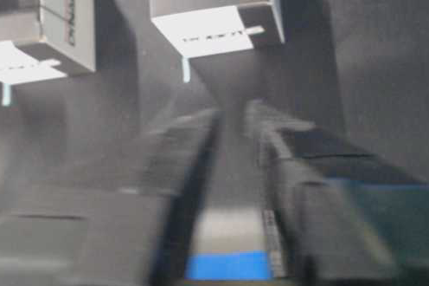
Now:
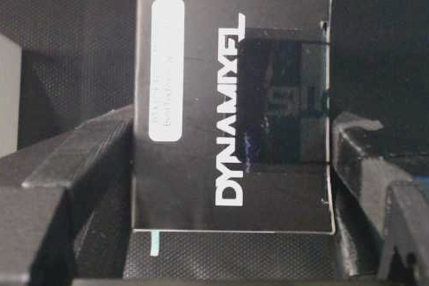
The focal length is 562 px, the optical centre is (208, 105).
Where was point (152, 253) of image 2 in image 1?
[185, 80]
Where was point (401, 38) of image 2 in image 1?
out of view
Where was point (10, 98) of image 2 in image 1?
out of view
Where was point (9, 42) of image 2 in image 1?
out of view
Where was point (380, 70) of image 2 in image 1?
out of view
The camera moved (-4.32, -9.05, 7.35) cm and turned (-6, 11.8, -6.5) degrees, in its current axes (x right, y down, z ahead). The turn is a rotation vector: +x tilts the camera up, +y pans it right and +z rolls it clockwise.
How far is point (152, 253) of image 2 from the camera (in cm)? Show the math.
Match in image 1: (185, 80)
Lens distortion: small
With the camera's turn undone = (185, 80) rotated by (6, -11.8, 6.5) degrees = (72, 9)
Disparity in y = 9 - 253 = -244 px
Pixels from centre = 9 - 105 = -96 px
Depth = (focal length * move down - pixels from centre * move ahead) / disparity = (562 * (-9.05) - (-96) * 7.35) / (-244) = (-5086.1 - (-705.6)) / (-244) = -4380.5 / (-244) = 18.0 cm
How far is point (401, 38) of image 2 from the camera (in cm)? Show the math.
Match in image 1: out of view, so can't triangulate
Depth by eye ~ 18.8 cm
